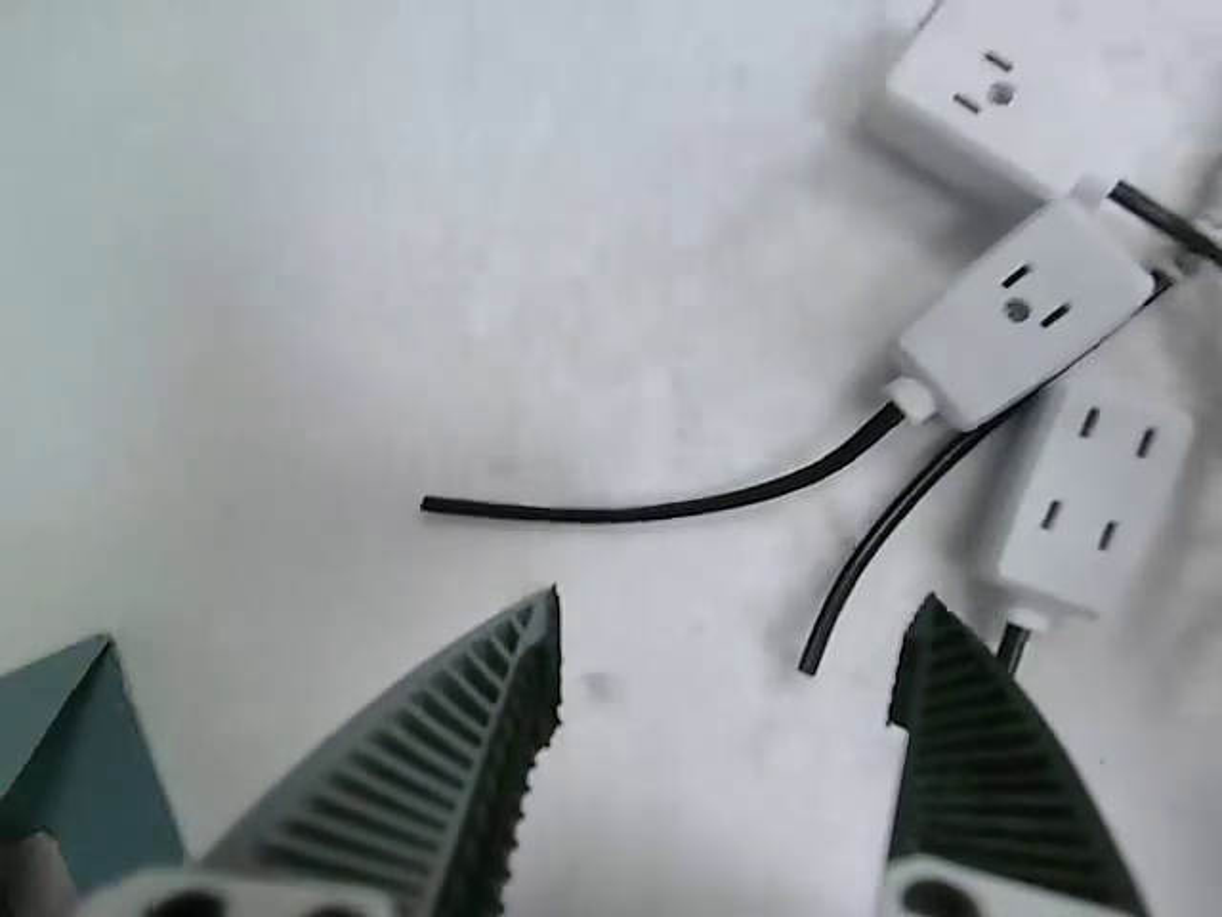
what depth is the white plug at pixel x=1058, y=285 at 18.7 cm
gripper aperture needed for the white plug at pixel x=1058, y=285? 2.9 cm
